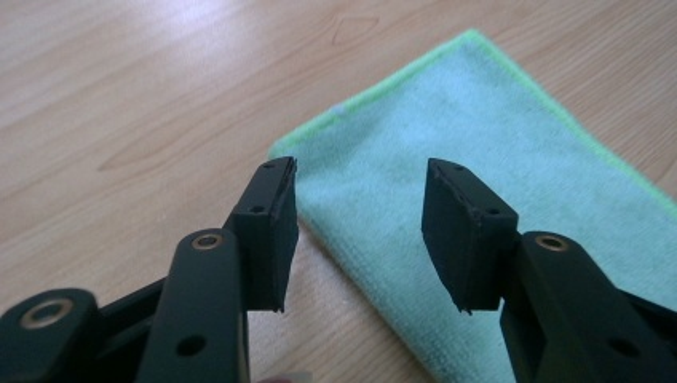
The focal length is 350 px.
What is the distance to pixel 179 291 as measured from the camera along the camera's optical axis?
59 millimetres

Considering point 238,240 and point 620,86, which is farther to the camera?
point 620,86

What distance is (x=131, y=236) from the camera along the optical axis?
137 millimetres

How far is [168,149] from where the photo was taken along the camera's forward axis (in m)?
0.15

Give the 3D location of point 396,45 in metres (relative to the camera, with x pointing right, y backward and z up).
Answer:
(0.031, -0.182, 0.077)

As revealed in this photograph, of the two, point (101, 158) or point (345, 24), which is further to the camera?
point (345, 24)

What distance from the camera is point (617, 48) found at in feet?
0.60

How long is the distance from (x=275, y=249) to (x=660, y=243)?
144 mm

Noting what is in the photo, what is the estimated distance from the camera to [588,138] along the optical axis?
158 mm

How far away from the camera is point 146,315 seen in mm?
66

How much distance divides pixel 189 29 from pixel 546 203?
0.626ft

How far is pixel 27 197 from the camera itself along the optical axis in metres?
0.14

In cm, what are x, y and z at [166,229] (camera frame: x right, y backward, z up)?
(-6.9, -13.9, -1.5)

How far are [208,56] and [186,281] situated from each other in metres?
0.15

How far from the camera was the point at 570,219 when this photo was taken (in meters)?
0.13

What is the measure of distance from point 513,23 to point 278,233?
18.9 centimetres

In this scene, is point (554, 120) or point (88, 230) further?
point (554, 120)
